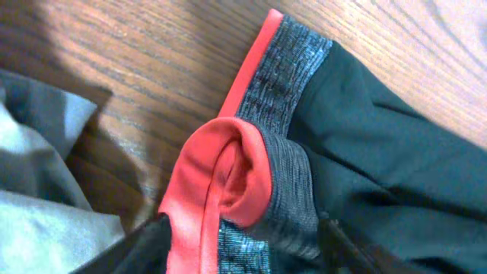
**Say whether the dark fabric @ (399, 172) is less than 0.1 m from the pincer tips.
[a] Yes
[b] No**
[b]

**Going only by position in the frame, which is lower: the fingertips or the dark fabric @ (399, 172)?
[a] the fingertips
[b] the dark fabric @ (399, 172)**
[a]

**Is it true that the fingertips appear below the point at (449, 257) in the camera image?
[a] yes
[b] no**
[b]

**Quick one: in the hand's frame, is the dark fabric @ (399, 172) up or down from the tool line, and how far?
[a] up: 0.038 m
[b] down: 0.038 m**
[b]

